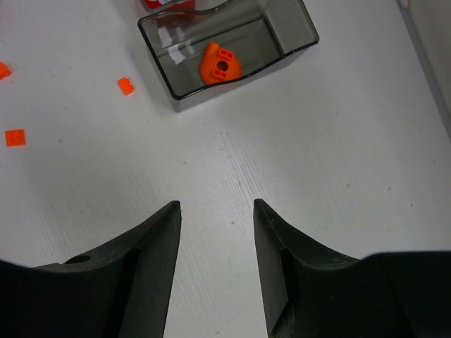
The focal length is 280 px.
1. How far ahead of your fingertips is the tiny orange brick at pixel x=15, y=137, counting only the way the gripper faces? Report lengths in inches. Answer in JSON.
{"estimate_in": 4.9}
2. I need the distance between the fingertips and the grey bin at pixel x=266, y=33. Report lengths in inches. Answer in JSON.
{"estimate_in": 10.5}
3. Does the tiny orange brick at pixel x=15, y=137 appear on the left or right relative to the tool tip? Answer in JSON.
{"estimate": "left"}
